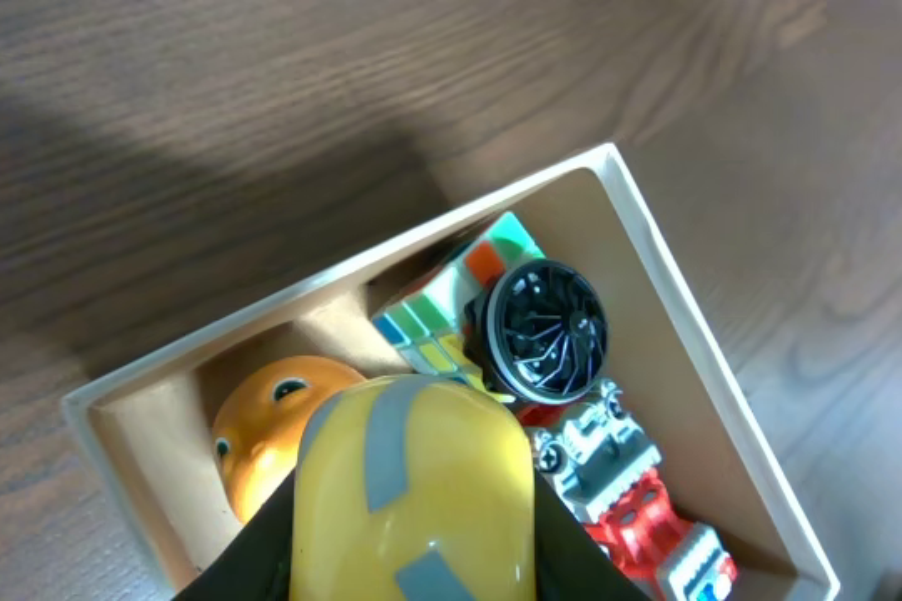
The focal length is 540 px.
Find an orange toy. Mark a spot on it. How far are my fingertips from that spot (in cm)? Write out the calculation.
Where the fingertips would meet: at (398, 493), depth ≈ 9.5 cm
Orange toy: at (268, 409), depth ≈ 16.7 cm
Ahead = object depth - fingertip depth = 16.7 - 9.5 = 7.2 cm
Right of the fingertips ≈ -4.1 cm
Down from the fingertips ≈ 0.0 cm
Distance = sqrt(ahead^2 + right^2 + down^2) = sqrt(7.2^2 + (-4.1)^2 + 0.0^2) = 8.3 cm
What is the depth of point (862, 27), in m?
0.53
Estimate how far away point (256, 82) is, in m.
0.25
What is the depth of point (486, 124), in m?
0.30
